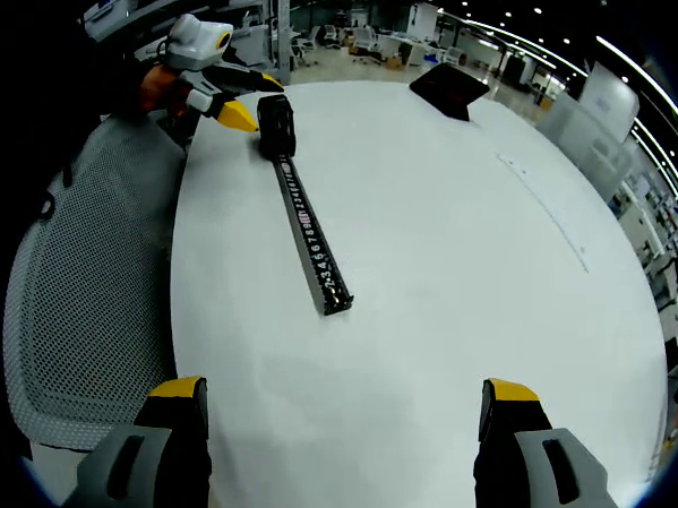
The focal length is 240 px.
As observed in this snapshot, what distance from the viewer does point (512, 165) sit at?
1.225 feet

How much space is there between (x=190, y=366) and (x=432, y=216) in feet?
0.976

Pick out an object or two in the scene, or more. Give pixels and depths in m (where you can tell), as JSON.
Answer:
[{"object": "blade", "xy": [312, 247], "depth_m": 0.221}, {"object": "case", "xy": [276, 123], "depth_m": 0.285}, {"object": "mesh chair", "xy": [80, 292]}]

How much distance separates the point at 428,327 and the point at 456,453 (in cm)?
12.3

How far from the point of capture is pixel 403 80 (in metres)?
2.577

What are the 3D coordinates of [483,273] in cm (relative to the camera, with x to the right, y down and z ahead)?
(16.0, 2.0, 23.0)

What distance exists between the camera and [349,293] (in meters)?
0.194

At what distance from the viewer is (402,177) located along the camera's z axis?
0.994ft

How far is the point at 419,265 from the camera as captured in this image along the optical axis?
0.754ft

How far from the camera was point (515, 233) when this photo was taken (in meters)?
0.269

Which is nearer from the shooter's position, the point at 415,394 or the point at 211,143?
the point at 415,394

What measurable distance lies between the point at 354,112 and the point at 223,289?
0.394 metres

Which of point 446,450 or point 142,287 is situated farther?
point 142,287

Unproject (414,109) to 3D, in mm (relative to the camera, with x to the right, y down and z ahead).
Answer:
(169, -330, 452)

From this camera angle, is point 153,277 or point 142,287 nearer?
point 142,287

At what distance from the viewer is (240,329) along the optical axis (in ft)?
0.605

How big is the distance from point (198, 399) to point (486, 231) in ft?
1.067

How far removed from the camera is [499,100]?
9.924 feet
